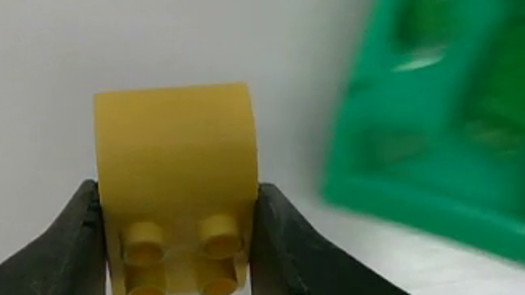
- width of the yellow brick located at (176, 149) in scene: 3.2 cm.
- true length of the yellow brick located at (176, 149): 4.6 cm.
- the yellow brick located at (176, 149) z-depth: 12.7 cm.
